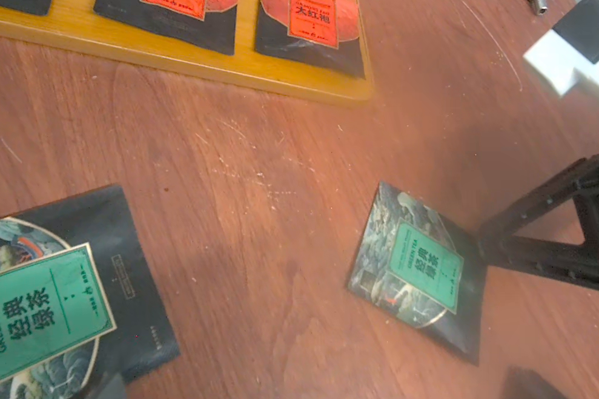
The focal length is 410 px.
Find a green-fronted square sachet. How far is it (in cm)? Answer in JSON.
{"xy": [25, 313], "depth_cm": 16.0}
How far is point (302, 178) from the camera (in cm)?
24.9
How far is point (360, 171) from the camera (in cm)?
27.0
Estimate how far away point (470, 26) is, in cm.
41.7
